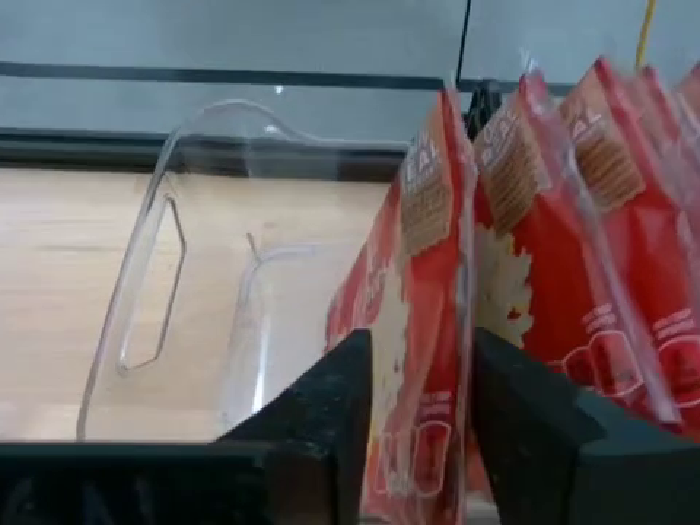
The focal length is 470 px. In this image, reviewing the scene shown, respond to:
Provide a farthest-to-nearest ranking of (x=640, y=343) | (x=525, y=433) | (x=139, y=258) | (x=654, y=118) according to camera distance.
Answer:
1. (x=139, y=258)
2. (x=654, y=118)
3. (x=640, y=343)
4. (x=525, y=433)

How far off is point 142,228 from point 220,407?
0.130 m

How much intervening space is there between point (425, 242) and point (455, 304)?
0.074ft

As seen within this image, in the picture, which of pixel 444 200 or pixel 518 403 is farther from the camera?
pixel 444 200

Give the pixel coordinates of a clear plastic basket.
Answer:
(178, 250)

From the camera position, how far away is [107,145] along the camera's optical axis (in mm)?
317

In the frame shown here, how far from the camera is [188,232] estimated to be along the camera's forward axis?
0.302 metres

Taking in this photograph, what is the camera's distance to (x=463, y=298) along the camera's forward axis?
96 millimetres

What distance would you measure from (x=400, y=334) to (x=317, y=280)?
170 mm

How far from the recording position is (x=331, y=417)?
0.065 metres

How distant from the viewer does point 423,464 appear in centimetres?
9.3

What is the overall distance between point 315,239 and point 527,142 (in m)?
0.185

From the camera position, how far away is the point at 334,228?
302 millimetres

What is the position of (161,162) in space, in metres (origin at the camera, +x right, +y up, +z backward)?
(-0.125, 0.066, -0.318)

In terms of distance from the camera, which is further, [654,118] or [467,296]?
[654,118]

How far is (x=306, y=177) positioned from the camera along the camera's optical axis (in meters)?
0.322

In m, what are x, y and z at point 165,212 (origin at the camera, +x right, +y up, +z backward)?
(-0.119, 0.032, -0.310)

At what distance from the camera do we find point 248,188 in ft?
1.046
